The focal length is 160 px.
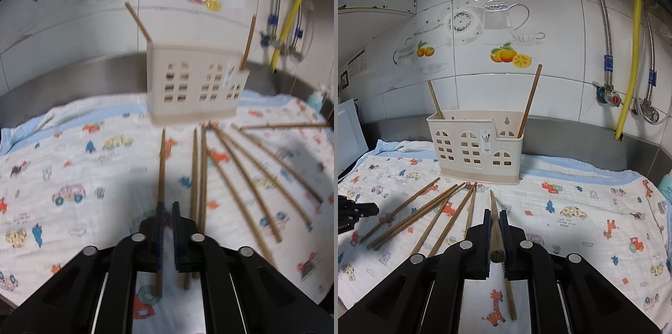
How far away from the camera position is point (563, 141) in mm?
391

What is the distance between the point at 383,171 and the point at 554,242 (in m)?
0.475

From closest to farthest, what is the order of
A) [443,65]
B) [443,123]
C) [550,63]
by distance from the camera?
[443,123] < [550,63] < [443,65]

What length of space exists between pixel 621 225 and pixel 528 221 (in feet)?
0.650

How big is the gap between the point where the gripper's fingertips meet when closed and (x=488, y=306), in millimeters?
136

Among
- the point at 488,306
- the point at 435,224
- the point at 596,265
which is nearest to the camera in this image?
the point at 488,306

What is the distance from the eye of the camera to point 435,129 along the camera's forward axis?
0.294m

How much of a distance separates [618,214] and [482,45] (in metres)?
0.499

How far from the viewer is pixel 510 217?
26.8 cm

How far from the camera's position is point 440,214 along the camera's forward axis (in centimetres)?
26.8

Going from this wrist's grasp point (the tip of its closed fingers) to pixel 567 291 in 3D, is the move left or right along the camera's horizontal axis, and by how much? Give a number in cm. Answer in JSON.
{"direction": "right", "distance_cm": 3.9}

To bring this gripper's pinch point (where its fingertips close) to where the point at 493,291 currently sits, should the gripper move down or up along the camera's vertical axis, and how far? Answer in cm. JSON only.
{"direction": "down", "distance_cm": 12.1}

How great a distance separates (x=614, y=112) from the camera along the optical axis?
0.335m

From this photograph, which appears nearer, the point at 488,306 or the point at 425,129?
the point at 488,306

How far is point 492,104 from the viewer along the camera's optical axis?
397 millimetres

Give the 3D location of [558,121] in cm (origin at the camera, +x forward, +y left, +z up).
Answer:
(36.9, -13.4, 11.4)

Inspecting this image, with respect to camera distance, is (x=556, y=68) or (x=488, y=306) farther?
(x=556, y=68)

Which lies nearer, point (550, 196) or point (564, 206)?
point (564, 206)

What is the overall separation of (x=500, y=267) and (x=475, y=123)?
23.6 cm

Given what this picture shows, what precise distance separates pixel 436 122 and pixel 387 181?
22.3cm

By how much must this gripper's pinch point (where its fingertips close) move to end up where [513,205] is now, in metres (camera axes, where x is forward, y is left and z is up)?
(0.165, -0.025, -0.030)

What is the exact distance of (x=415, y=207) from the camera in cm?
27.6

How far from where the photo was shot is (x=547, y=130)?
384 mm

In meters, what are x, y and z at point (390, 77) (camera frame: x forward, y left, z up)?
(0.371, 0.386, 0.321)

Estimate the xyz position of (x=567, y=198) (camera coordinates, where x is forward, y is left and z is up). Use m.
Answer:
(0.307, -0.132, -0.064)

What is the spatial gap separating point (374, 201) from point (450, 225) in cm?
22.0

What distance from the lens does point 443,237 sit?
226mm
